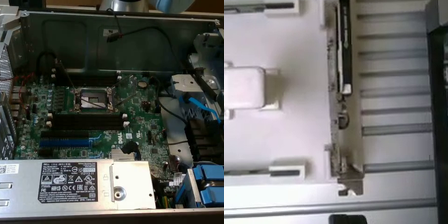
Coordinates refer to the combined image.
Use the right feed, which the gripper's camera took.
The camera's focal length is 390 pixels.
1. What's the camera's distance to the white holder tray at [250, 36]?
39.9 centimetres.
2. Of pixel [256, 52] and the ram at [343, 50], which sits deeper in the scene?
Looks like pixel [256, 52].
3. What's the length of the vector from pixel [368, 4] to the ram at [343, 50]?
Around 10.6 centimetres, point to point.
